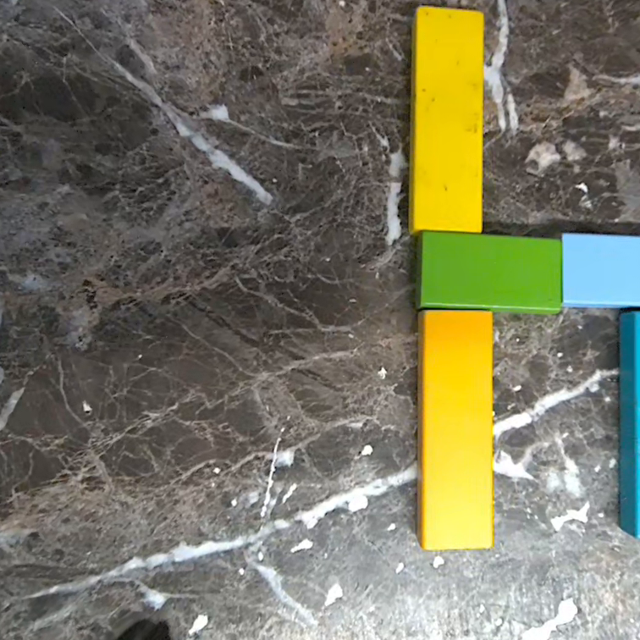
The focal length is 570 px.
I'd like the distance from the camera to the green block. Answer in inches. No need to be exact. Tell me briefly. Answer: About 9 inches.
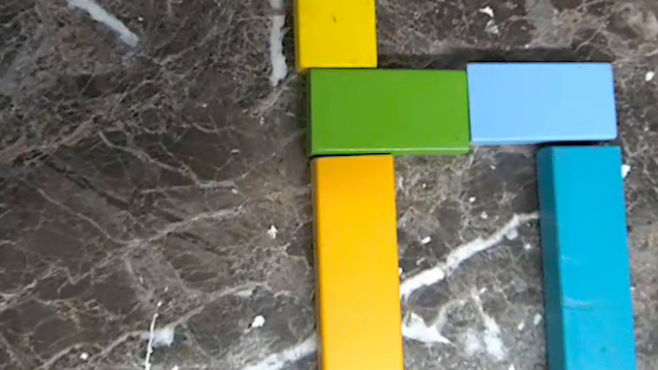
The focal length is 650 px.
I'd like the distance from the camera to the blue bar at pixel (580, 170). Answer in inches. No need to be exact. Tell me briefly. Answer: About 10 inches.
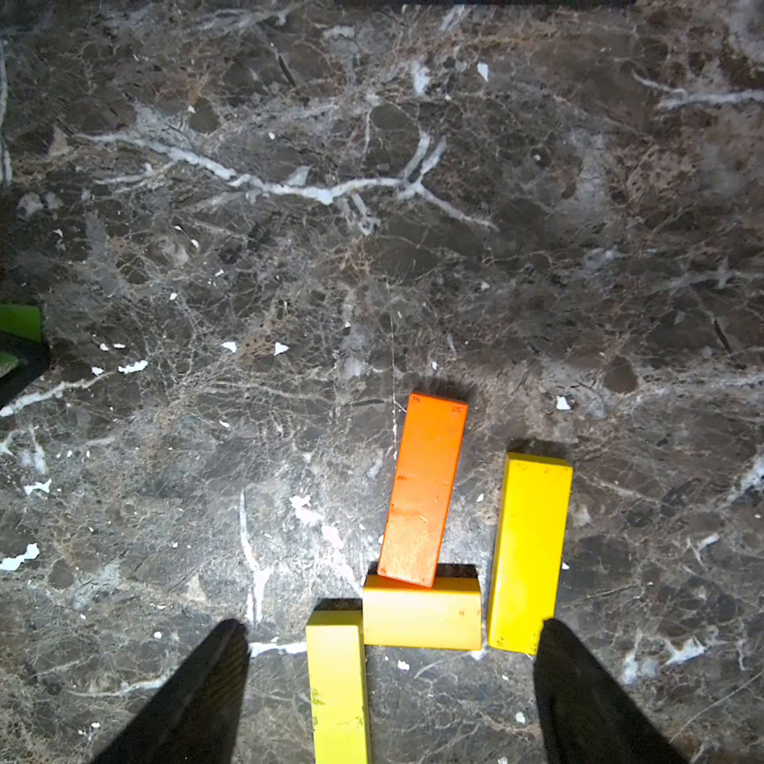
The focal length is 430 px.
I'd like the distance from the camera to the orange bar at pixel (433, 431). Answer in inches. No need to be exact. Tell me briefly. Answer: About 8 inches.
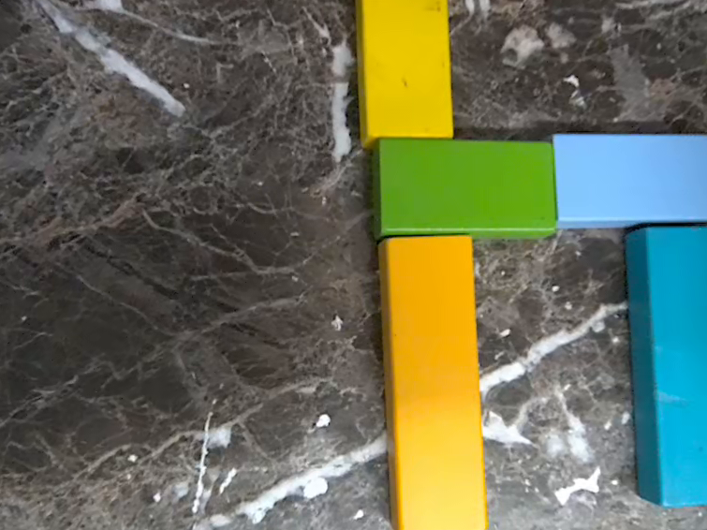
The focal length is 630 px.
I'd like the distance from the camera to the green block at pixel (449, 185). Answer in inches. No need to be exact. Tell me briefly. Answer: About 8 inches.
